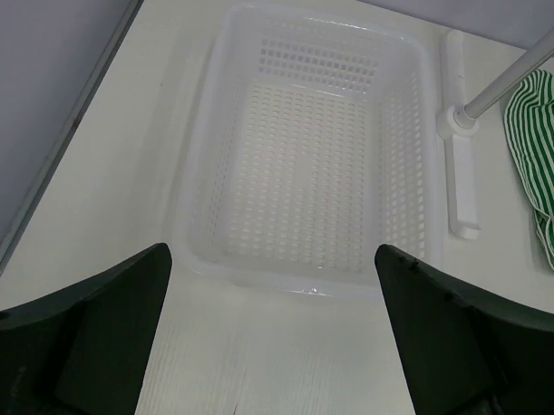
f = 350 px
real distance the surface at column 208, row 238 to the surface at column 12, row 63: 27.9 centimetres
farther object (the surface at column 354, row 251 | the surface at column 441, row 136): The surface at column 441, row 136
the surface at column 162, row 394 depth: 36.2 centimetres
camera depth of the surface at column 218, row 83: 39.6 centimetres
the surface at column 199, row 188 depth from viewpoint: 36.3 centimetres
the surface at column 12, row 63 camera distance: 37.7 centimetres
